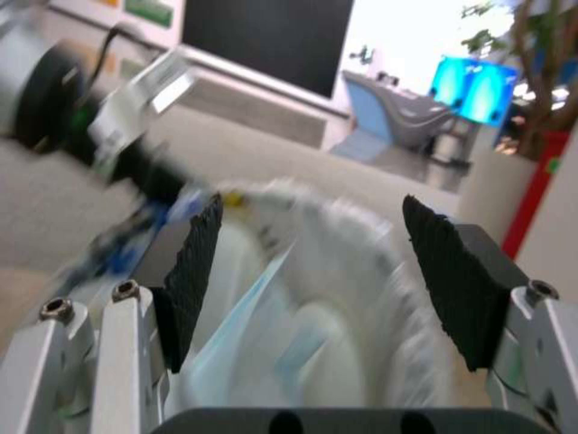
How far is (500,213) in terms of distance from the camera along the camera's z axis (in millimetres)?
1173

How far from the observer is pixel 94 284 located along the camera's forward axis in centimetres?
16.7

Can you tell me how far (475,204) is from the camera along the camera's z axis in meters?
1.26

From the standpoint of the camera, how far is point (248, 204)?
253 millimetres

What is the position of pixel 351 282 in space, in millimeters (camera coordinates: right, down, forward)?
(51, 38, 238)

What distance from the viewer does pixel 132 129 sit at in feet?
0.70

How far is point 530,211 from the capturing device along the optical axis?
3.250 ft

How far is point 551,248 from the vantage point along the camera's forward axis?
81.3cm

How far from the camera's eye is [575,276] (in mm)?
754

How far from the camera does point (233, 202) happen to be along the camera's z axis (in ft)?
0.83
